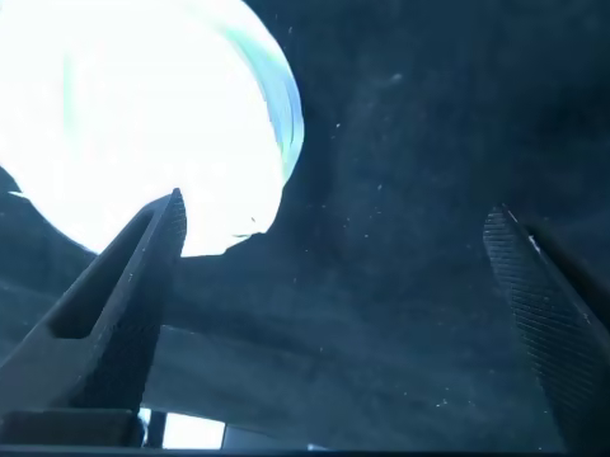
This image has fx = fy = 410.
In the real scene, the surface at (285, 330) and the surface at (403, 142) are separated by 127 mm, point to point.
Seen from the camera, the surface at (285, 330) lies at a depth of 228 mm.
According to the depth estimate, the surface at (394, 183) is 159 mm from the camera.
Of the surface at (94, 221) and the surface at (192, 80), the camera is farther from the surface at (94, 221).
